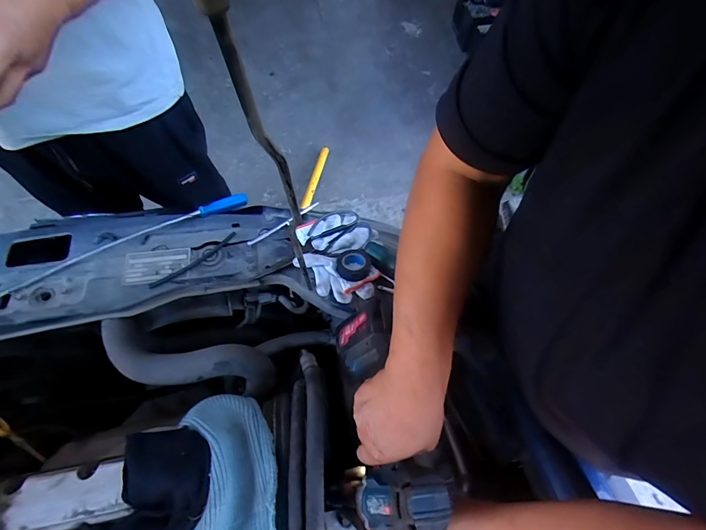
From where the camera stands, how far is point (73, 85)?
0.560m

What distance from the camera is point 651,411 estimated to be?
0.242m

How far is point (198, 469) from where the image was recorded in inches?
17.08

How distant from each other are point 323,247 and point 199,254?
20.7cm

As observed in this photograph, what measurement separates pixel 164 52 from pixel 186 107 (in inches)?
4.10

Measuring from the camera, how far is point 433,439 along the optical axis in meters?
0.385

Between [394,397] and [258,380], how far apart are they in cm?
25.7

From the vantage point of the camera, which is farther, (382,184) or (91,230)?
(382,184)

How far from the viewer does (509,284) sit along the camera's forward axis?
12.54 inches

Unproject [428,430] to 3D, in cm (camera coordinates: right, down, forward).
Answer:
(7.6, 16.6, 37.7)

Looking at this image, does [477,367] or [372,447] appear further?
[477,367]

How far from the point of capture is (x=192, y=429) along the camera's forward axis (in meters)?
0.466

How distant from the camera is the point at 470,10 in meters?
1.899

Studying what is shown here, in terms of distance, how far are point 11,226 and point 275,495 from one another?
1872 mm

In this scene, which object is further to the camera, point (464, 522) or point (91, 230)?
point (91, 230)

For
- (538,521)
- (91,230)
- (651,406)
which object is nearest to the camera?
(651,406)

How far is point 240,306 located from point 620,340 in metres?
0.589

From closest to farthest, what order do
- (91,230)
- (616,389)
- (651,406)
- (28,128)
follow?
(651,406) < (616,389) < (28,128) < (91,230)

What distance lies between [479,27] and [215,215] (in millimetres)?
1843

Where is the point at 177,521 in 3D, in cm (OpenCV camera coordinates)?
(-19.0, 27.7, 40.6)

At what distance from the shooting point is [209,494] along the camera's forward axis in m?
0.414

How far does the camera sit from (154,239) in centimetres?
65.7

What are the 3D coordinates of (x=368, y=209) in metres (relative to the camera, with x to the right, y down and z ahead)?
(0.067, -0.241, 1.619)
